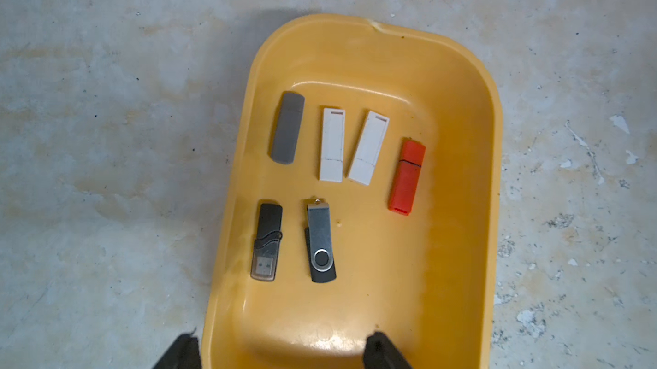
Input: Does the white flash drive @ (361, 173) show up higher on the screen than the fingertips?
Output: Yes.
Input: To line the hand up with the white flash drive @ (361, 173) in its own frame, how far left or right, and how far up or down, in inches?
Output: Move 2.3 in right and 1.0 in down.
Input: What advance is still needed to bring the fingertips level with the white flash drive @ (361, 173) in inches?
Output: About 6.3 in.
